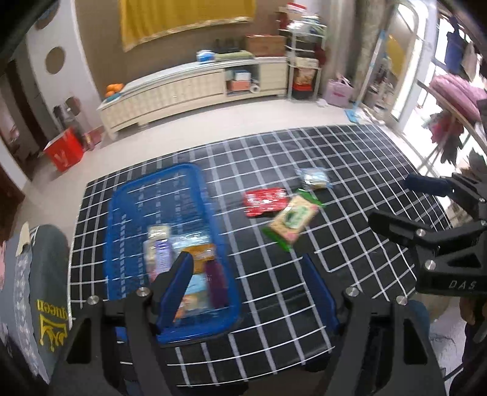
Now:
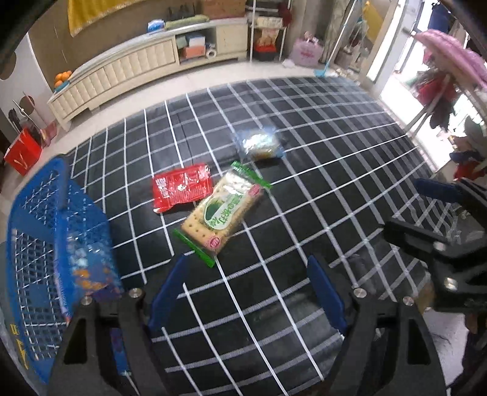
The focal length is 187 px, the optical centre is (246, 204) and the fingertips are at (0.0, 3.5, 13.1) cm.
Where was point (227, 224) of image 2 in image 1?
[298, 226]
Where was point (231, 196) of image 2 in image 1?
[300, 209]
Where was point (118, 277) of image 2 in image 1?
[225, 254]
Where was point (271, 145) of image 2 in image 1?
[324, 180]
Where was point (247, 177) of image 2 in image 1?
[309, 199]
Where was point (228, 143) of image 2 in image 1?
[293, 176]
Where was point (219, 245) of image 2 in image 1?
[294, 238]
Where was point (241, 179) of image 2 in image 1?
[305, 200]
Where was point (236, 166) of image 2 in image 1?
[301, 191]
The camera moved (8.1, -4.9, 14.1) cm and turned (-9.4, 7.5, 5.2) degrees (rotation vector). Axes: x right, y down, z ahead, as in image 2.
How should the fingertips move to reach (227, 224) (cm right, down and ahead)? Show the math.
Match in image 1: (298, 226)
Lens distortion: too large to triangulate
Estimated depth ≈ 22.7 cm
Right of the camera = (x − centre x) × depth / focal length = (227 − 246) × 22.7 / 187 = -2.3 cm
Down from the camera = (y − centre y) × depth / focal length = (224 − 204) × 22.7 / 187 = 2.4 cm
From the fingertips = (right, down, depth) − fingertips = (-2.3, 2.4, 22.7) − (0.0, 3.5, 13.1) = (-2.3, -1.1, 9.6) cm
If I closed now, would that point be between the fingertips? no
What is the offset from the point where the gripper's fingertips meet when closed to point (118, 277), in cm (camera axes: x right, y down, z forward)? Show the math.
Match in image 1: (225, 254)
Lens distortion: too large to triangulate
Estimated depth ≈ 19.5 cm
Right of the camera ≈ -17.4 cm
Down from the camera ≈ 9.9 cm
From the fingertips = (right, down, depth) − fingertips = (-17.4, 9.9, 19.5) − (0.0, 3.5, 13.1) = (-17.4, 6.4, 6.4) cm
If I closed now, would that point be between the fingertips? no
